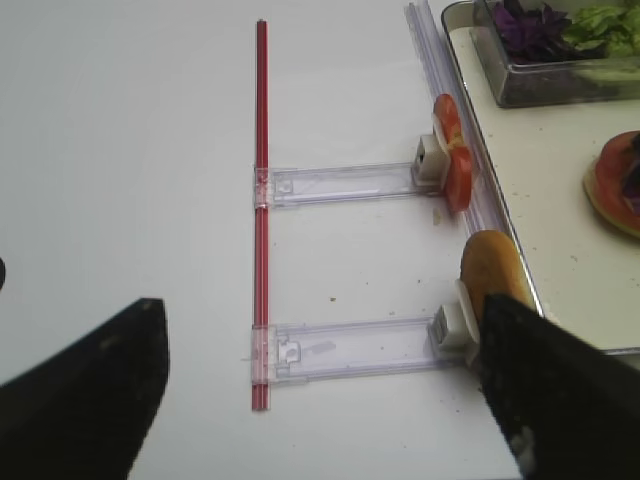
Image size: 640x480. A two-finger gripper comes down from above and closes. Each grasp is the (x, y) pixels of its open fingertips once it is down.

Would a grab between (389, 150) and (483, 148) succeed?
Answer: Yes

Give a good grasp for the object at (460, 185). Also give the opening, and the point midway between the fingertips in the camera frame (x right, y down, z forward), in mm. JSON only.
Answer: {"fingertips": [[395, 148], [486, 170]], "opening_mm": 71, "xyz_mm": [92, -45, 380]}

